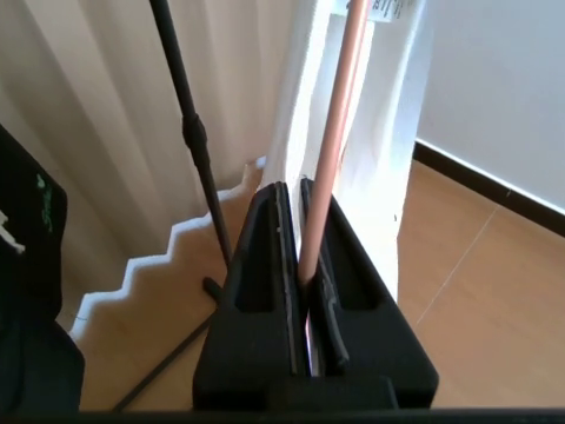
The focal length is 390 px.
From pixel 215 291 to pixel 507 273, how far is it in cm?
96.3

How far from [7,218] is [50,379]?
0.231 m

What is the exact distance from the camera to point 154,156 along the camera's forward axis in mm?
1154

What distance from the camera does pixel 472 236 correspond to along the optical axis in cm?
139.8

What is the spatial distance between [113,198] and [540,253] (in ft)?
4.584

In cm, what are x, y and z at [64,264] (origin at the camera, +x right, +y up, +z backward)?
(-62.6, -15.0, -107.3)

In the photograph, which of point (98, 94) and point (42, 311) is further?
point (98, 94)

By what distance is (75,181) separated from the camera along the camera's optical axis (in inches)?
38.44

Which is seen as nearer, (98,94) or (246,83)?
(98,94)

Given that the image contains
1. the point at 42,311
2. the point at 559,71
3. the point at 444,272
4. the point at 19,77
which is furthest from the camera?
the point at 444,272

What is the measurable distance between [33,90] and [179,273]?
0.767 meters

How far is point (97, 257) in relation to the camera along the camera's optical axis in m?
1.159

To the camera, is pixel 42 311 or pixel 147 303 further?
pixel 147 303

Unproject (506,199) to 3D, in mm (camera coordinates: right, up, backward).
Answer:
(804, 45, -1422)

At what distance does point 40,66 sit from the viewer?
735mm

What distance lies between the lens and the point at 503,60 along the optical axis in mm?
1153

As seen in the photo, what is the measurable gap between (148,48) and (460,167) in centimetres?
116.3

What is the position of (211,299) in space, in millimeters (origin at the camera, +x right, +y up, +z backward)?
(-238, -292, -1278)

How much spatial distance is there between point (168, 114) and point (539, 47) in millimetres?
1023

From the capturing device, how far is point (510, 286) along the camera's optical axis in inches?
50.29

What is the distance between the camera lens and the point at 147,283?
52.42 inches

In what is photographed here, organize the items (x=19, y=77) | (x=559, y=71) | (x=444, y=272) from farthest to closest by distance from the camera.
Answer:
(x=444, y=272)
(x=559, y=71)
(x=19, y=77)

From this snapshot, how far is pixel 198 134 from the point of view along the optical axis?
0.566 metres
